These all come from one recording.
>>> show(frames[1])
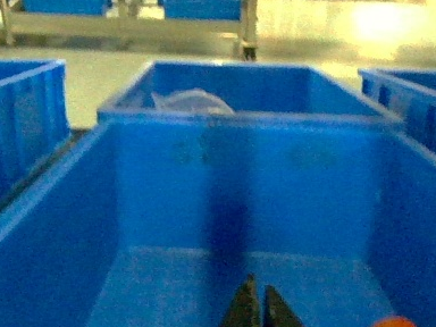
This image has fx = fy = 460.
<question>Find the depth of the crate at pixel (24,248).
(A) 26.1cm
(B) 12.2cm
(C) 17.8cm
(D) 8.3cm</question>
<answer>A</answer>
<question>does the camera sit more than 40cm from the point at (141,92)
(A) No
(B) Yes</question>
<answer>B</answer>
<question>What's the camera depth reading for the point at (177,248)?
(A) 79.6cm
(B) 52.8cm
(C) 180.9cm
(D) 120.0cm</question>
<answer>B</answer>
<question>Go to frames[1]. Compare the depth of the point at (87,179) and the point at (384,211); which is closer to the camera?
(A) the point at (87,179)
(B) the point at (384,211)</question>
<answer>A</answer>
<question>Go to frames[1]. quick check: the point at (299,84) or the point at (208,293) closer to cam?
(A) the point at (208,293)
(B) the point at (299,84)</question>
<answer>A</answer>
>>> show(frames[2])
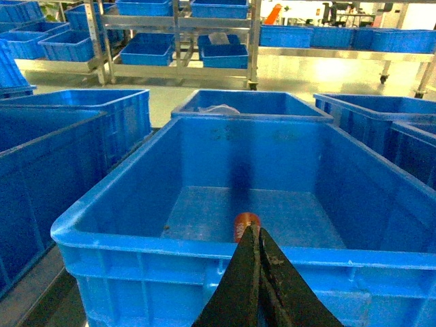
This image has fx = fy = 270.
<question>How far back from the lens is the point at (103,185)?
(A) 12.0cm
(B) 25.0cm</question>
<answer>B</answer>
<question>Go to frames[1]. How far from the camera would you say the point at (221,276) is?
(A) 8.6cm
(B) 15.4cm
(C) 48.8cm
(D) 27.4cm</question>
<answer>C</answer>
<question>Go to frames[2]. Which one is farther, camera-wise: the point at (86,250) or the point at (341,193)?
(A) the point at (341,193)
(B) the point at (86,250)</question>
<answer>A</answer>
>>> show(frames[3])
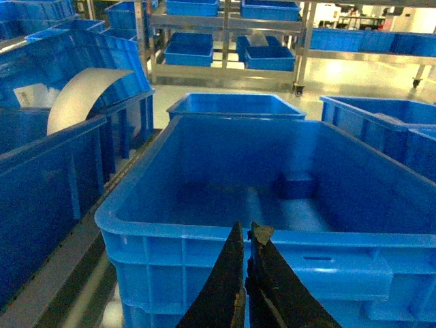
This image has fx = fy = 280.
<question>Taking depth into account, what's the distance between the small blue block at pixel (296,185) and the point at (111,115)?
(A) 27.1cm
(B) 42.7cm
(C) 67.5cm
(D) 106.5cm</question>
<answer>B</answer>
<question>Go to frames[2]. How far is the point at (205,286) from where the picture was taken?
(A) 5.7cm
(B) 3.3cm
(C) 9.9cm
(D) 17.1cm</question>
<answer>D</answer>
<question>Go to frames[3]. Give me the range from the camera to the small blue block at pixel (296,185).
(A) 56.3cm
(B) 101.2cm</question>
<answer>A</answer>
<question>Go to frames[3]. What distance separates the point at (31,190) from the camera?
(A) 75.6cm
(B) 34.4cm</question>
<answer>B</answer>
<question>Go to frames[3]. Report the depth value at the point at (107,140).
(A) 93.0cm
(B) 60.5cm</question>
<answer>B</answer>
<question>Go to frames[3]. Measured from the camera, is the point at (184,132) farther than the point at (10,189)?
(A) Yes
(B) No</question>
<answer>A</answer>
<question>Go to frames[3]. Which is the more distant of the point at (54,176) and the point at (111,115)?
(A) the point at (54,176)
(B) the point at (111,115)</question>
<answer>B</answer>
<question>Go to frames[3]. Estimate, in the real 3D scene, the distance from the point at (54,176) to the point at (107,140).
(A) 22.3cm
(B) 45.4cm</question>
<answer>A</answer>
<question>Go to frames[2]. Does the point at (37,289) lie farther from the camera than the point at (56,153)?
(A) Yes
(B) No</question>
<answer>B</answer>
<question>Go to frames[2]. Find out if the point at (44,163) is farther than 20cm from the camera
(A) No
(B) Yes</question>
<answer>B</answer>
